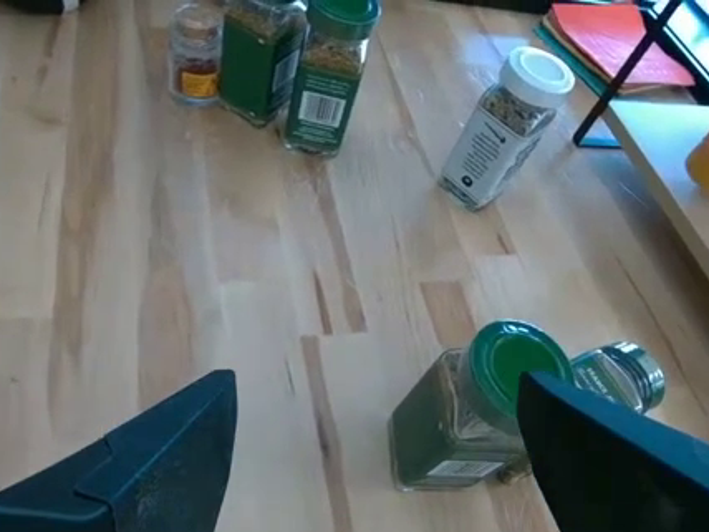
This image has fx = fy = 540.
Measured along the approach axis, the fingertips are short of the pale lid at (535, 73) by ten inches.
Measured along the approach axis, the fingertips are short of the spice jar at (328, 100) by eleven inches.
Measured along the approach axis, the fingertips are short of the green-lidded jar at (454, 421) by four inches.
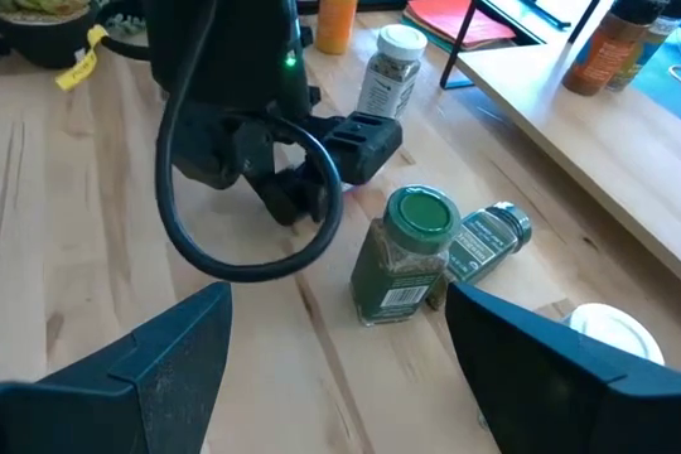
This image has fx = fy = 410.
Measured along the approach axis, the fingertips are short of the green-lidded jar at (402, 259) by five inches.
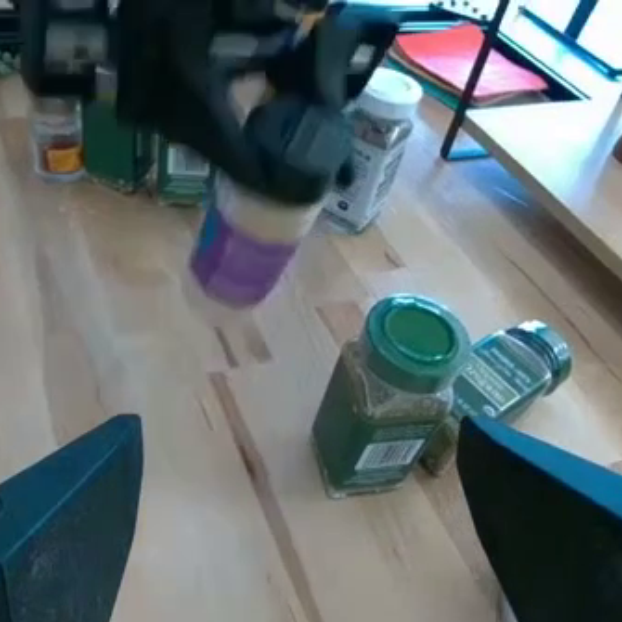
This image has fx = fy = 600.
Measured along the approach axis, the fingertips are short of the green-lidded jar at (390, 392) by five inches.
